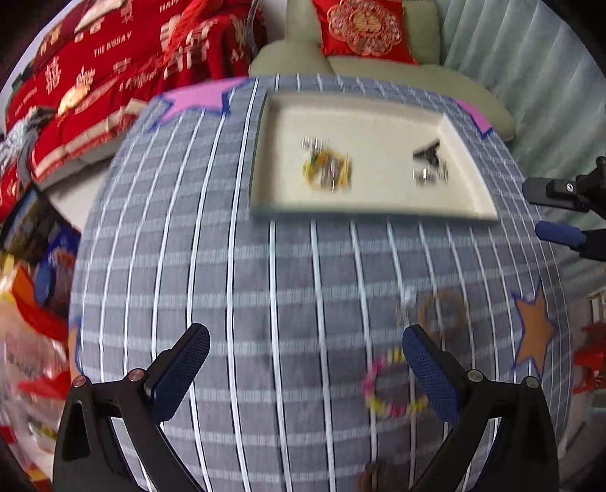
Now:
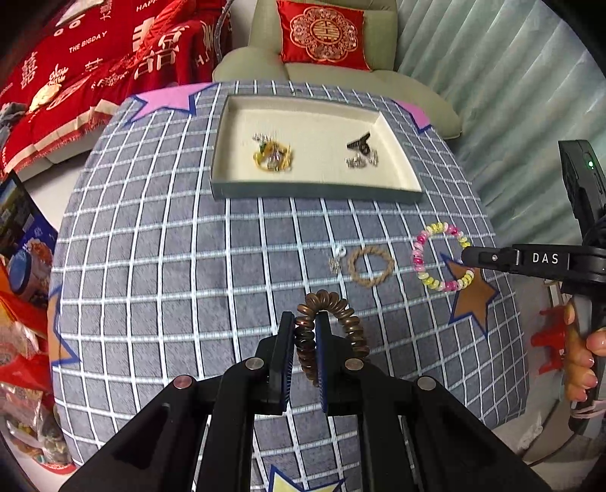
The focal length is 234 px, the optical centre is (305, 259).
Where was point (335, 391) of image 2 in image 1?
on the gripper
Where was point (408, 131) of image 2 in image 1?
[473, 137]
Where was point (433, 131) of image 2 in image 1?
[496, 135]
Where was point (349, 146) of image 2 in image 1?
[415, 156]
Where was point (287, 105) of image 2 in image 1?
[338, 104]
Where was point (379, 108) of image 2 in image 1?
[439, 108]
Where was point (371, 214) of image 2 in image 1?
[444, 245]
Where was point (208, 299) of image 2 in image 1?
[248, 358]
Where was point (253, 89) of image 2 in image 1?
[296, 85]
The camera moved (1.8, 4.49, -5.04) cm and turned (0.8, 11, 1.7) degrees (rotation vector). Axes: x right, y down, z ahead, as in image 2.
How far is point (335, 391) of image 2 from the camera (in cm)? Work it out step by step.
In image 1: it moves with the camera, so can't triangulate
Estimated depth ≈ 6.5 cm
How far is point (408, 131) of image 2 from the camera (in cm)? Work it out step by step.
In image 1: (473, 137)
Lens distortion: too large to triangulate
Estimated depth ≈ 42.9 cm
